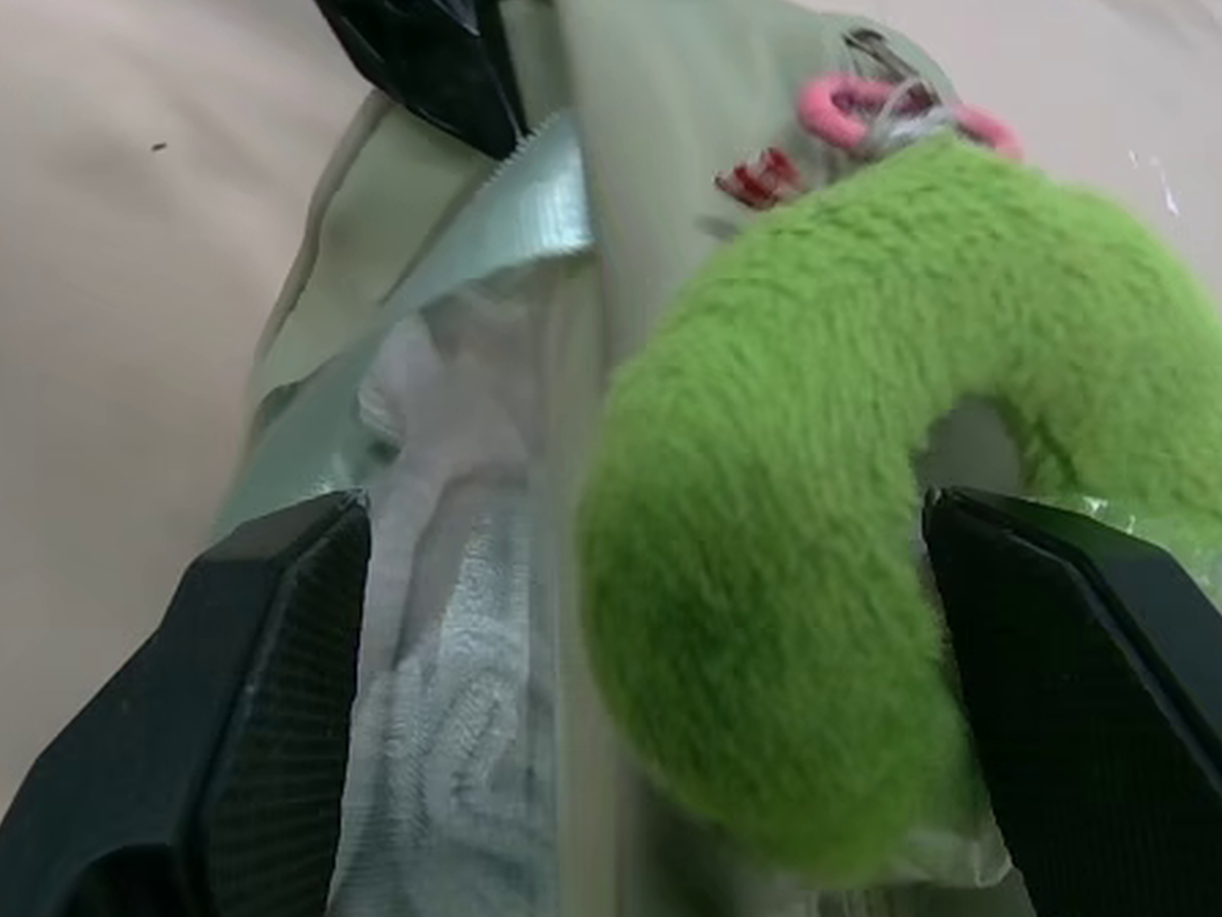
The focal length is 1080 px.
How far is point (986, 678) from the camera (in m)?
0.088
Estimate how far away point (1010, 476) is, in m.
0.099
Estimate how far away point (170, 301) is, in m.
0.255
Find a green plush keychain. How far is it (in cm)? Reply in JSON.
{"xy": [762, 626], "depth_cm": 8.2}
